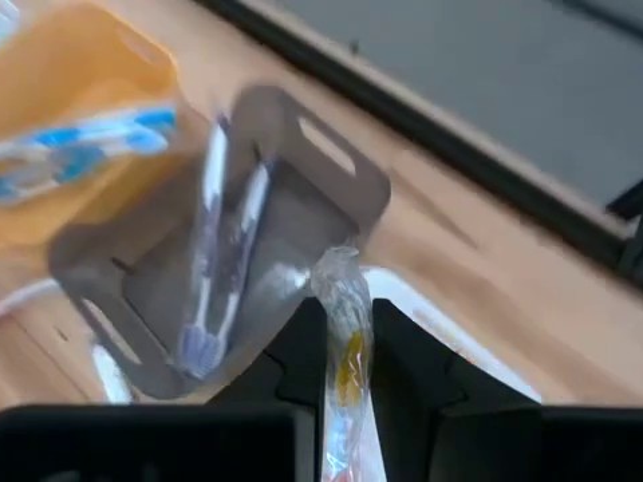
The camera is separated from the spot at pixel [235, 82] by 41.1cm.
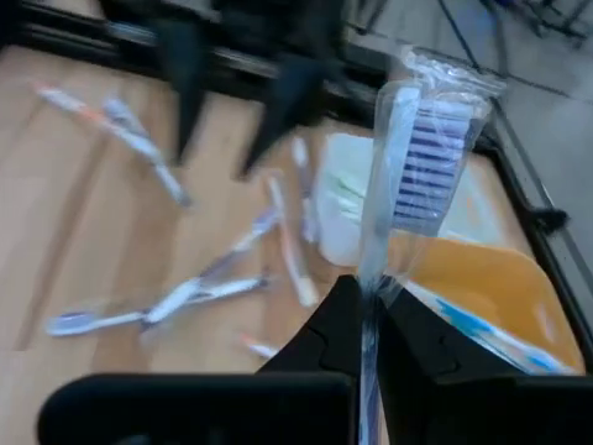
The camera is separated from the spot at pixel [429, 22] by 325.8cm.
